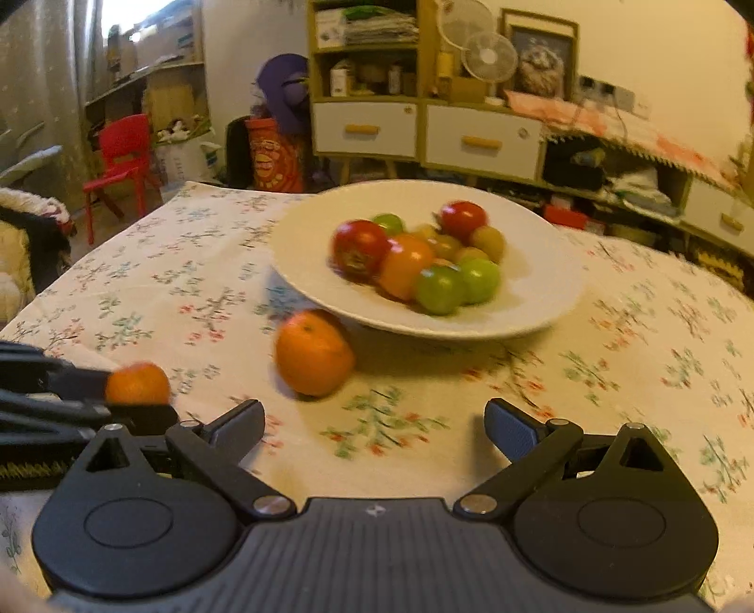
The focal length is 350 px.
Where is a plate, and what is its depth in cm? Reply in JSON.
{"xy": [543, 284], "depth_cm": 20.6}
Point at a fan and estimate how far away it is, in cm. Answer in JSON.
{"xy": [490, 58], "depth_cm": 86.4}
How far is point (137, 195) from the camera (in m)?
1.142
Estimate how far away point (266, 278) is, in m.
0.258
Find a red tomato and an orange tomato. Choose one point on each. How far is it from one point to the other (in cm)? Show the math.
Red tomato: at (359, 243), depth: about 20.8 cm
Orange tomato: at (409, 256), depth: about 20.2 cm
Difference across the image: about 3.1 cm
Depth difference = 20.8 - 20.2 = 0.6 cm
Total distance = sqrt(difference across the image^2 + depth difference^2) = sqrt(3.1^2 + 0.6^2) = 3.2 cm
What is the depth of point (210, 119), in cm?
145.6
